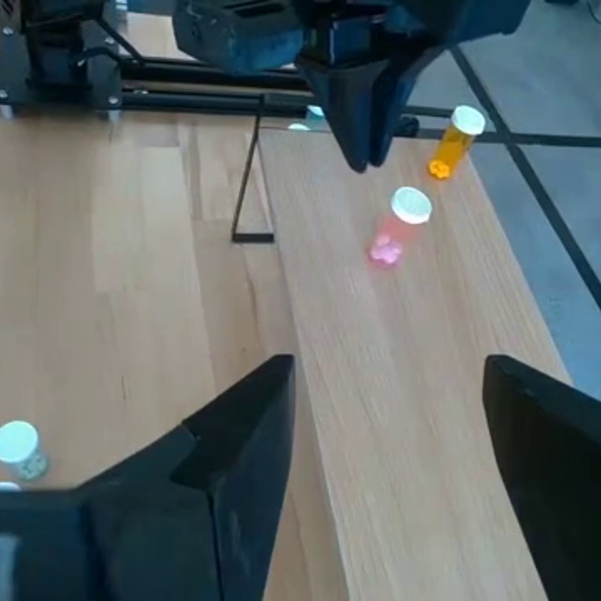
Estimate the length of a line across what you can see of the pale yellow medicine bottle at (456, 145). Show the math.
Real span ≈ 6.5 cm
Endpoints: (441, 178), (474, 108)
Apparent span = √((474 - 441)² + (178 - 108)²) = 77 px
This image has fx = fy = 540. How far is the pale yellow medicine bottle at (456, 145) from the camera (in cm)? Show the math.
Distance from the camera = focal length × real span / apparent span = 540 × 6.5 / 77 = 45.6 cm
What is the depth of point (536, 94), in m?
2.611
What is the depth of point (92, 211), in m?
0.534
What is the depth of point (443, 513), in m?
0.309
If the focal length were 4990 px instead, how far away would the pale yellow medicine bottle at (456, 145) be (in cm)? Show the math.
Distance from the camera = focal length × real span / apparent span = 4990 × 6.5 / 77 = 421.2 cm
